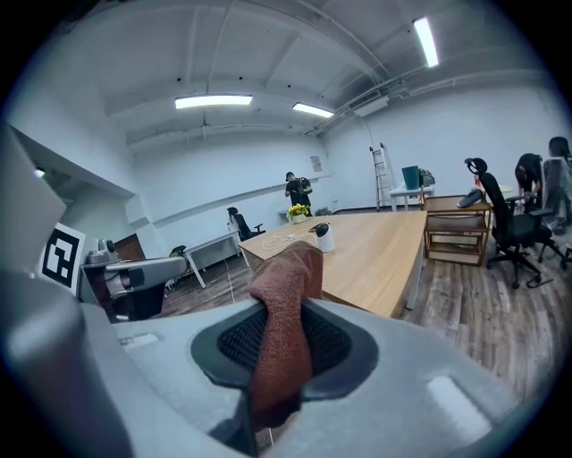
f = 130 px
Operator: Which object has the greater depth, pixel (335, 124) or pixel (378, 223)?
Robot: Pixel (335, 124).
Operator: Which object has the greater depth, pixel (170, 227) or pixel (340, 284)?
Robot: Pixel (170, 227).
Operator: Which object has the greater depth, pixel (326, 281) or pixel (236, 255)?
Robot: Pixel (236, 255).
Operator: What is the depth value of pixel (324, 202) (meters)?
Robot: 4.63 m.
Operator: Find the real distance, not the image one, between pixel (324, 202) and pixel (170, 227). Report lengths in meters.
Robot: 4.56 m.
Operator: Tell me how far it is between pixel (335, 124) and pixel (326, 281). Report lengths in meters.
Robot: 5.36 m.
